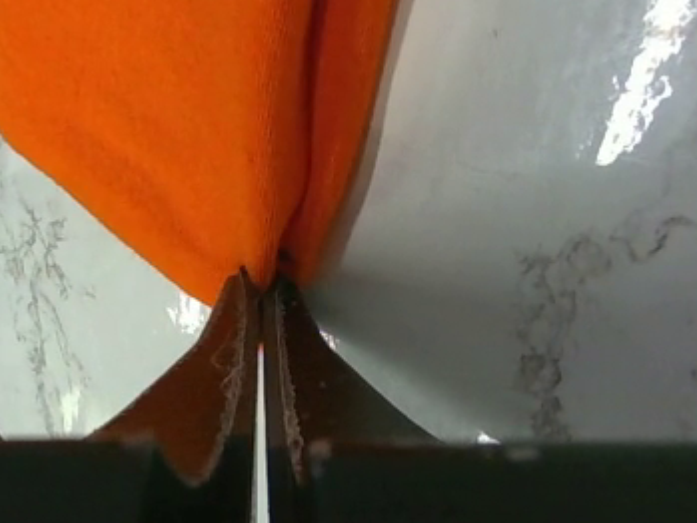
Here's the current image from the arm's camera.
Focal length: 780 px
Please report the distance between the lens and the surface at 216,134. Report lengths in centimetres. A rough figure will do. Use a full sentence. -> The distance between the lens and the surface at 216,134 is 14 cm.
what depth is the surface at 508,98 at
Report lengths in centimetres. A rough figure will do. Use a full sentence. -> Measured from the camera, the surface at 508,98 is 10 cm away.
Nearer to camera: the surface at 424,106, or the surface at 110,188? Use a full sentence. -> Depth-wise, of the surface at 424,106 and the surface at 110,188, the nearer is the surface at 424,106.
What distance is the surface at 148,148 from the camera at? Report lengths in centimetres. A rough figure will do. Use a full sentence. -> Along the camera's viewing axis, the surface at 148,148 is 16 cm out.
